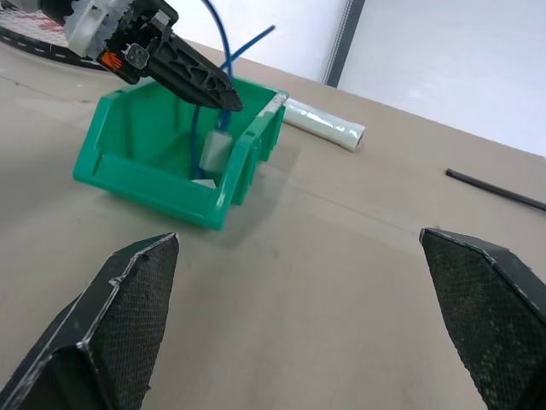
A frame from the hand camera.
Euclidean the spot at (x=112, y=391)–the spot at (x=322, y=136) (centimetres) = 44
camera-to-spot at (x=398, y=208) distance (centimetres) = 36
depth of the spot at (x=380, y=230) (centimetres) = 32
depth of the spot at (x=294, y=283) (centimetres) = 24
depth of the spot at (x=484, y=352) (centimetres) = 7
